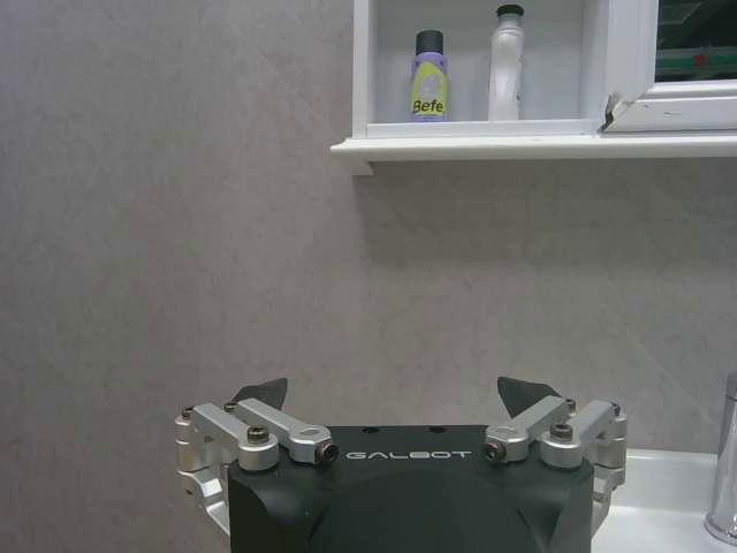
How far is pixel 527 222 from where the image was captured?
1.972 ft

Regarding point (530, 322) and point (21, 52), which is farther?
point (21, 52)

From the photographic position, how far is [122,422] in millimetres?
704

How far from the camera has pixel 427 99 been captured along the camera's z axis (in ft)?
1.79

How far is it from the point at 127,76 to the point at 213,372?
461 millimetres

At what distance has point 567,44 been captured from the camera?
583 mm

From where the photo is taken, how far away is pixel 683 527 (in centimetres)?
53.8

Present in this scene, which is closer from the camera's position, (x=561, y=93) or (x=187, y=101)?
(x=561, y=93)

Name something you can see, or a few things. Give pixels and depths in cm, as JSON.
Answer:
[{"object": "purple bottle", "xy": [428, 78], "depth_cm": 54.3}, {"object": "white bottle", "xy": [506, 63], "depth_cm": 53.5}]

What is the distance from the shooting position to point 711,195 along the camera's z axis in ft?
1.86

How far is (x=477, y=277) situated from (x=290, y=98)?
1.187ft

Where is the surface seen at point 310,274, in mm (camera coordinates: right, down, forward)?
(-84, -10, 649)

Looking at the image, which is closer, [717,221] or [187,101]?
[717,221]

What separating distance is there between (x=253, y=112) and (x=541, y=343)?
1.694 feet

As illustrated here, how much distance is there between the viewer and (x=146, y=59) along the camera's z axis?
666mm

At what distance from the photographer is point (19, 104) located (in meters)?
0.70

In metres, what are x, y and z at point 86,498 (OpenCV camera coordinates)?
(-0.452, 0.347, 0.720)

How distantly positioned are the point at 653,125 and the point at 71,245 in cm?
79.9
